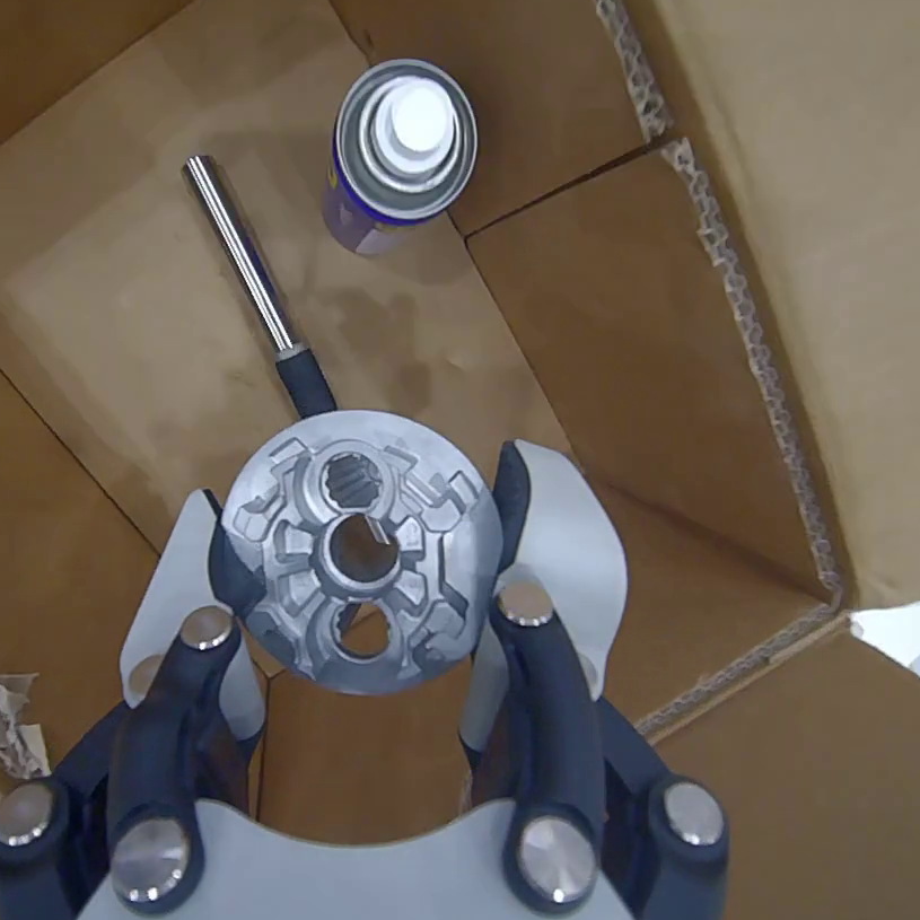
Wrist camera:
**Question:** Which is at a greater distance from the camera, the open brown cardboard box or the black grip?
**Answer:** black grip

**Question:** Report the depth value at the round grey cast-metal disc. Report lengths in cm. Leave out the unit.
**Answer:** 11.1

**Question:** Do you know how wide the white cap is (cm)? Leave out the unit.
**Answer:** 2.3

